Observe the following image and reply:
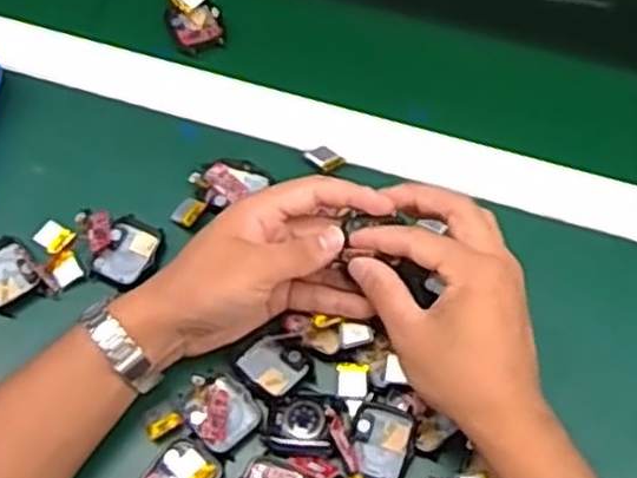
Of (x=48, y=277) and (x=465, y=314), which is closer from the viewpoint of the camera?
(x=465, y=314)

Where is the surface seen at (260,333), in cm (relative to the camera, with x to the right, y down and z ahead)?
(-3.5, 5.7, 49.6)

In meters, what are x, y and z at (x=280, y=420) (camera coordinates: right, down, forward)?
(-0.022, 0.104, 0.473)

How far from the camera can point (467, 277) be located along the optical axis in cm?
41.6

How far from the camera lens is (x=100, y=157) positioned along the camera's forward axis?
55.7 centimetres

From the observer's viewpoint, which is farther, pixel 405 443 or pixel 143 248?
pixel 143 248

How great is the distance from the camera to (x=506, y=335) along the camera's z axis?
0.41 metres

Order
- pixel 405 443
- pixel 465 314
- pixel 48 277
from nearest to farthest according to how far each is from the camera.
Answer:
pixel 465 314, pixel 405 443, pixel 48 277

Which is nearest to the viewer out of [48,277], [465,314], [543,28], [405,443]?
[465,314]

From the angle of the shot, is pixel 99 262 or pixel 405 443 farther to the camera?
pixel 99 262

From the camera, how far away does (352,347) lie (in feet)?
1.60

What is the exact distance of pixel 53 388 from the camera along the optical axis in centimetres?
43.2

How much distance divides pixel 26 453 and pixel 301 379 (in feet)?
0.51

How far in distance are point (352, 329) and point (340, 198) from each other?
8.3 cm

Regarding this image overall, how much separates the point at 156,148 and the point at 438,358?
0.25 metres

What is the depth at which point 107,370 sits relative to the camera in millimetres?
440

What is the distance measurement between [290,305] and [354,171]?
0.366 ft

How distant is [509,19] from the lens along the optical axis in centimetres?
126.0

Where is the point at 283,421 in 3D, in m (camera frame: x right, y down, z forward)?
(-0.020, 0.104, 0.472)

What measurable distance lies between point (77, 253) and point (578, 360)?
31.5 cm

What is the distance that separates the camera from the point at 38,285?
0.51m

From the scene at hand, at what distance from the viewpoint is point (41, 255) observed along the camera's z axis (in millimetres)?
520

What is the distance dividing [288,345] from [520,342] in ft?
0.47
